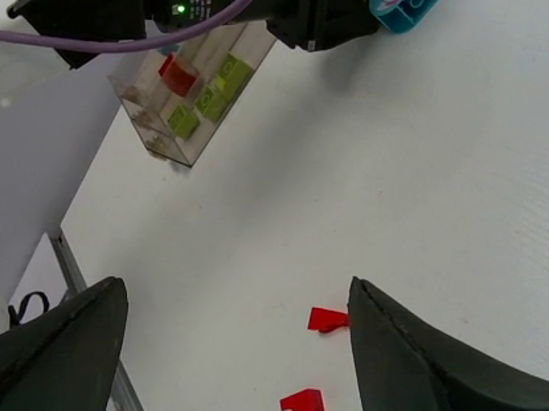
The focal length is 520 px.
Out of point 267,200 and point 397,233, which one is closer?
point 397,233

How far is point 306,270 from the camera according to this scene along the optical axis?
464mm

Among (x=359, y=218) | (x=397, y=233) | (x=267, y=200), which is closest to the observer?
(x=397, y=233)

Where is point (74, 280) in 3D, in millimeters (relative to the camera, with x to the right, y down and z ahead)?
(-321, 121, 817)

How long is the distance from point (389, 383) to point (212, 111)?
1.833ft

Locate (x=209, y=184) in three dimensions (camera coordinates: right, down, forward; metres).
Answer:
(-0.077, -0.025, 0.617)

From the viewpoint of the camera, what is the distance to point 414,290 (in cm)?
38.3

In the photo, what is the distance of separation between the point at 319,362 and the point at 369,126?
210 millimetres

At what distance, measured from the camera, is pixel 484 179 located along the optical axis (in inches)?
14.69

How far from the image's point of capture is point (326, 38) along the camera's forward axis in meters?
0.47

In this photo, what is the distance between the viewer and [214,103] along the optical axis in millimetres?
629

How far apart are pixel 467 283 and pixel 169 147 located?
42.4cm

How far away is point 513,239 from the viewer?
344mm

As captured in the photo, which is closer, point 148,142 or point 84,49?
point 84,49

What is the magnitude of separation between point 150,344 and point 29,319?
386 mm

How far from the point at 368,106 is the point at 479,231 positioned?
166mm

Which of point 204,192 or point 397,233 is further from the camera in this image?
point 204,192

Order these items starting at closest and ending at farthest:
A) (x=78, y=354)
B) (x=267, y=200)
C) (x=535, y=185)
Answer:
(x=78, y=354)
(x=535, y=185)
(x=267, y=200)

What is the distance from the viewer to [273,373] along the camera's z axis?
0.45 m

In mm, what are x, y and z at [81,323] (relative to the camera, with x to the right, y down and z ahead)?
(-42, 26, 110)

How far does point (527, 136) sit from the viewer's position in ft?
1.18

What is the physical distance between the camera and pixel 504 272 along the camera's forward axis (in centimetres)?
34.1

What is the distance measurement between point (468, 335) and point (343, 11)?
0.945 ft
